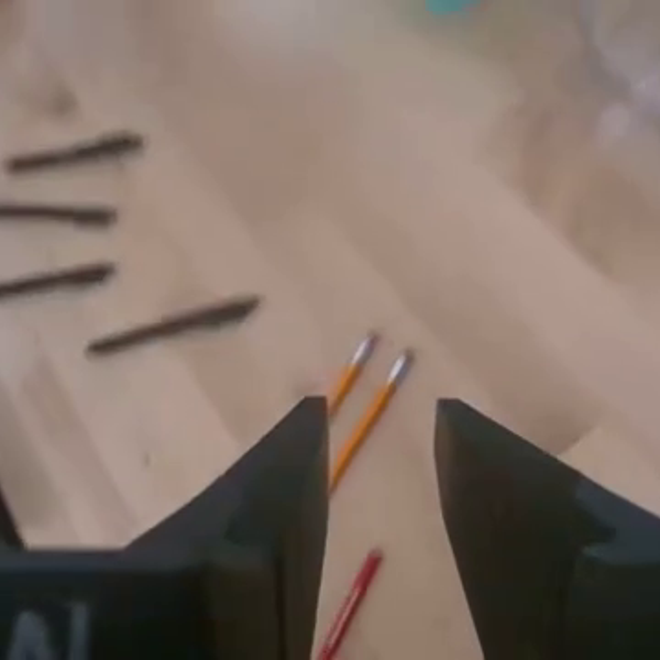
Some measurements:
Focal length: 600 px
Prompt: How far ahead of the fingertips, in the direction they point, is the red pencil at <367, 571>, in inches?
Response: 6.8 in.

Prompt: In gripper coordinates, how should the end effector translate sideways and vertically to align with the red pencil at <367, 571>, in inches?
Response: 0.3 in right, then 7.5 in down.

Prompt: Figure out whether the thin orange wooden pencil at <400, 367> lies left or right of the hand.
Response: Right.

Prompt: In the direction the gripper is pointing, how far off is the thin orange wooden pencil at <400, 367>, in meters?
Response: 0.226 m.

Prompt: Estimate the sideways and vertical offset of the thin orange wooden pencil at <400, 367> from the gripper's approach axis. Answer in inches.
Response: 1.0 in right, then 3.5 in down.

